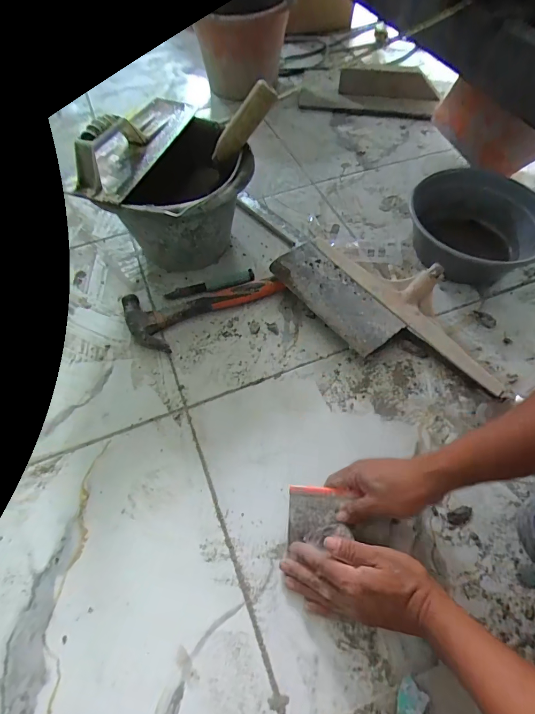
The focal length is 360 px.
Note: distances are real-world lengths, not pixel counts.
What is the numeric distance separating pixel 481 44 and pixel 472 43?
1.5 cm

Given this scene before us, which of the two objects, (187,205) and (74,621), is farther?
(187,205)

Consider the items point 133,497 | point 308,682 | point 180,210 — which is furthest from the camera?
point 180,210

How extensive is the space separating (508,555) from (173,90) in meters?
1.423

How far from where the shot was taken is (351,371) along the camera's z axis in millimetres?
565

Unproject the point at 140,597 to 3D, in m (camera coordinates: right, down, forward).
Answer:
(-0.144, 0.272, 0.413)

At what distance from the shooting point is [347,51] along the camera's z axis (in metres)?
1.307

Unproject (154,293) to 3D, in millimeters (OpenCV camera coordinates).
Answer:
(-205, -116, 659)

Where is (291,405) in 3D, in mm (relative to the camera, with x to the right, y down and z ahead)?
(35, 71, 536)

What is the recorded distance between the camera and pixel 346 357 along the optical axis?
22.78 inches

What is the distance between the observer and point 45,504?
0.469m

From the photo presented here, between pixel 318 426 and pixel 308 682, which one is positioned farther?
pixel 318 426

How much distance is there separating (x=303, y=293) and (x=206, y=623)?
0.459m

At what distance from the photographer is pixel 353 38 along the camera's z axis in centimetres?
136.9

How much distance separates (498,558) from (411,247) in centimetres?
53.7

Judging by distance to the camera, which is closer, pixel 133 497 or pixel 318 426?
pixel 133 497

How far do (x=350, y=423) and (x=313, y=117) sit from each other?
91.2 centimetres

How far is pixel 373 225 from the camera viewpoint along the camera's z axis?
2.440 ft

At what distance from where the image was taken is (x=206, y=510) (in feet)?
1.516

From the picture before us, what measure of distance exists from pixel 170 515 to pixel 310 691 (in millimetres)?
235

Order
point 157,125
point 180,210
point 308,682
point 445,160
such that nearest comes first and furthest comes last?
point 308,682
point 180,210
point 157,125
point 445,160

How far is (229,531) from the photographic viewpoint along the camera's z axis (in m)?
0.450

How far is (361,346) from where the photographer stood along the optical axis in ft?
1.786
